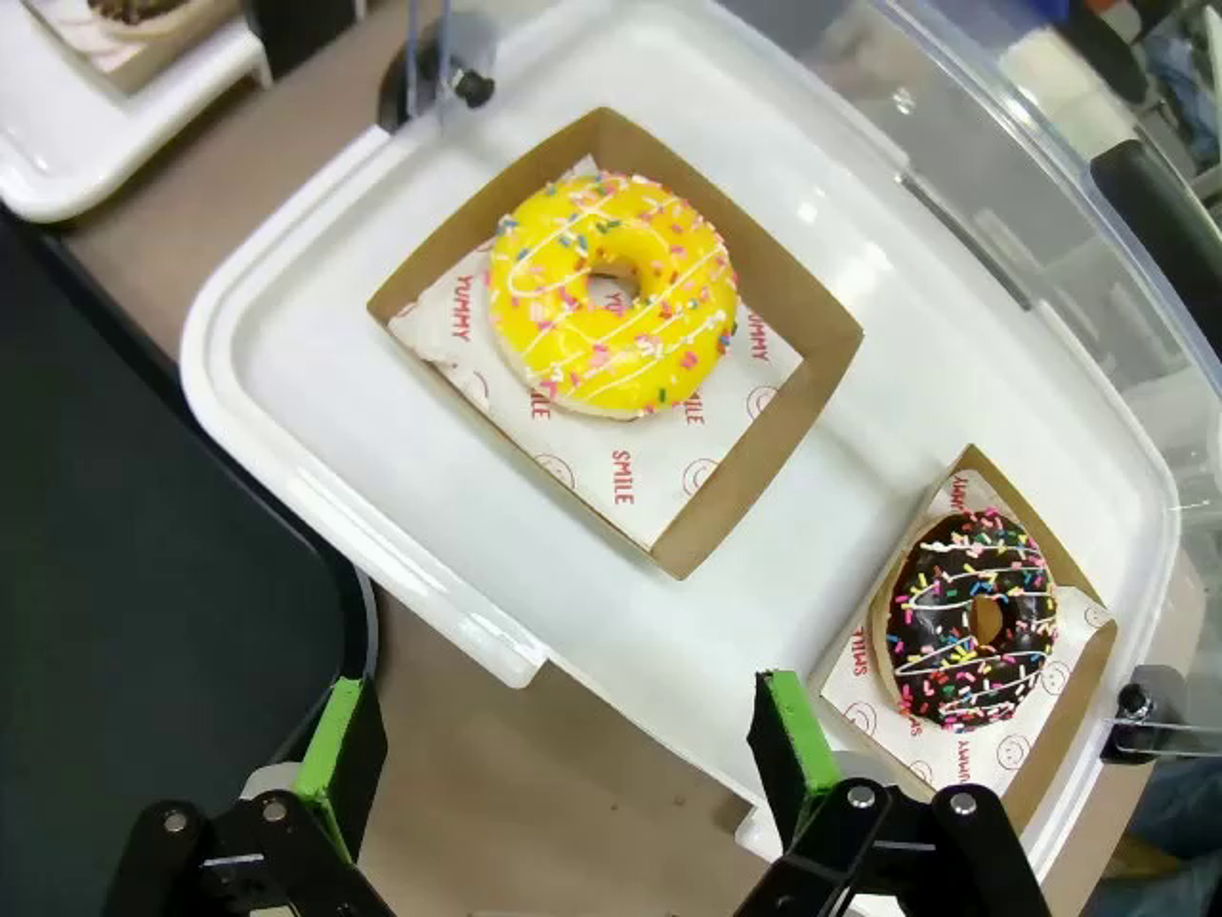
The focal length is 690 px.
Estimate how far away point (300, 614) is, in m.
0.23
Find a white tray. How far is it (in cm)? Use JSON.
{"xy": [298, 383], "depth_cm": 23.7}
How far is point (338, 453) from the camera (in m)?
0.24
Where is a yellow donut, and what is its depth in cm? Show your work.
Position in the image: (631, 362)
Opposite edges: (491, 296), (736, 296)
Size in the image = 736 - 491 = 245 px
Physical size ≈ 8.9 cm
Distance from the camera = focal length * physical size / size in the image = 690 * 8.9 / 245 = 25.1 cm
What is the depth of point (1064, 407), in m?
0.33
